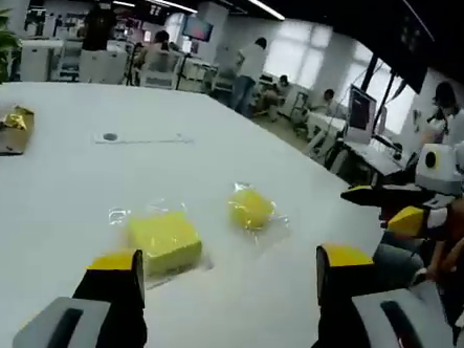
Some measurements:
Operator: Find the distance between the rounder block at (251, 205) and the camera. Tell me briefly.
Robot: The depth is 39.0 centimeters.
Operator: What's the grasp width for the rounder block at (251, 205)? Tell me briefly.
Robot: About 8.3 centimeters, judging by the image.
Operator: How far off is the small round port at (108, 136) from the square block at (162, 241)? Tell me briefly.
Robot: ~38.1 centimeters
